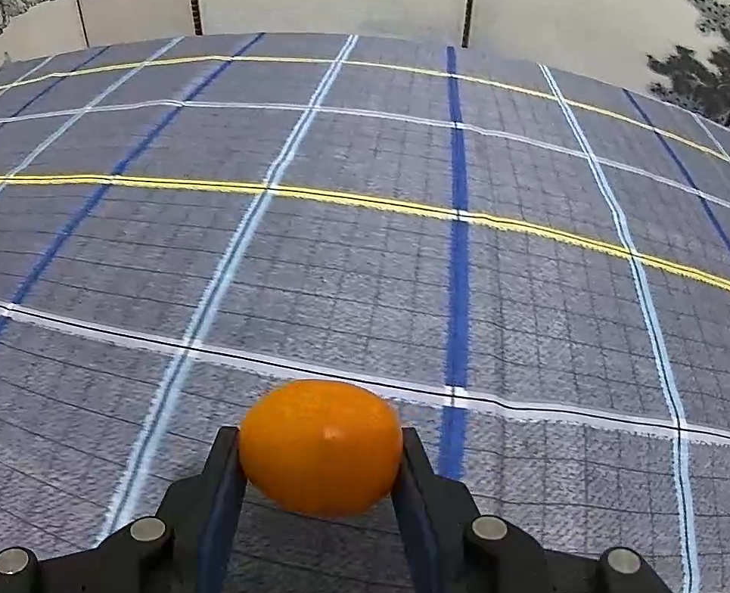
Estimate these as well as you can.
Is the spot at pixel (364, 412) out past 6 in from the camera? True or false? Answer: false
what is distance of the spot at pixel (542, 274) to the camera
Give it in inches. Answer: 8.5 in
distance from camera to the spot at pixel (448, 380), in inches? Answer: 6.8 in
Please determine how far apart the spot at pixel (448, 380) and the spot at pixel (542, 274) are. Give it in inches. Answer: 3.2 in
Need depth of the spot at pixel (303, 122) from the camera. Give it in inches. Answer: 11.9 in
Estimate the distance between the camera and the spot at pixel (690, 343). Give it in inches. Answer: 7.6 in
